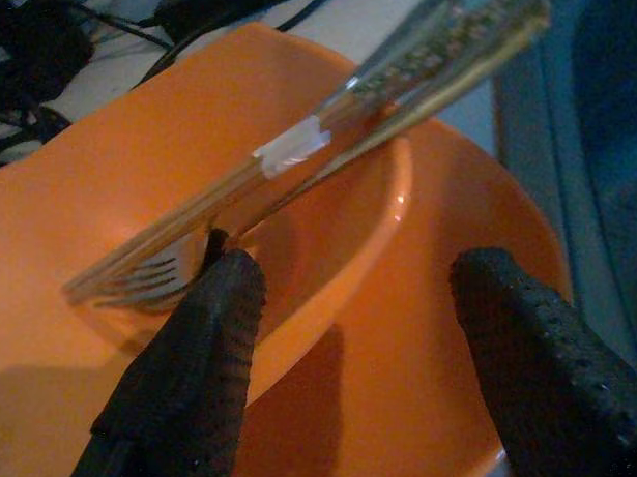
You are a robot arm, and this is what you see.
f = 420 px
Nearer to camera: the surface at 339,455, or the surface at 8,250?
surface at 339,455
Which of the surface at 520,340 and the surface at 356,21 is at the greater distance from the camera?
surface at 356,21
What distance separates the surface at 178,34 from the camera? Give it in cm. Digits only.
37.6
